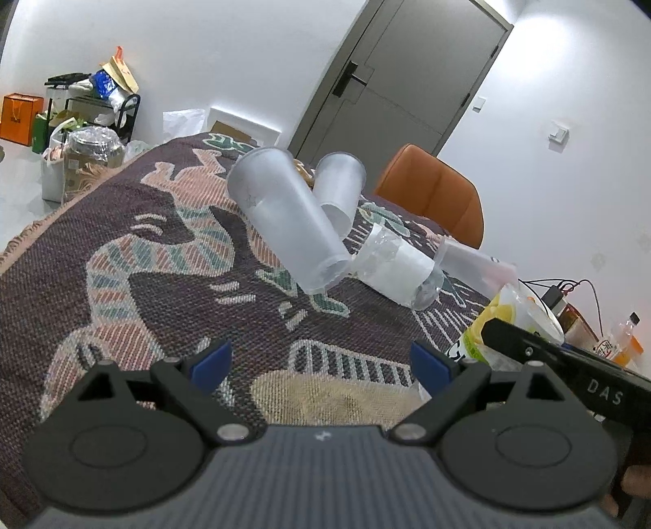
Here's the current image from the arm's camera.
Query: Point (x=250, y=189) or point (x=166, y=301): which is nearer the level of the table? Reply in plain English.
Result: Of point (x=250, y=189) and point (x=166, y=301), point (x=166, y=301) is lower.
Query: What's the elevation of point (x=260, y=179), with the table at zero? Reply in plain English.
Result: Point (x=260, y=179) is 2.3 inches above the table.
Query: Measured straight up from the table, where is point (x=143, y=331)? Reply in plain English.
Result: Point (x=143, y=331) is 0.0 inches above the table.
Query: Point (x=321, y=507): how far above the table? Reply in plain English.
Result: Point (x=321, y=507) is 4.7 inches above the table.
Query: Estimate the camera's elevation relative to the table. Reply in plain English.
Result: The camera is 6.7 inches above the table.
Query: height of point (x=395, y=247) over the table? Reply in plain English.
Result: Point (x=395, y=247) is 2.2 inches above the table.
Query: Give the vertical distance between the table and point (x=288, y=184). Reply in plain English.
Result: Point (x=288, y=184) is 2.6 inches above the table.
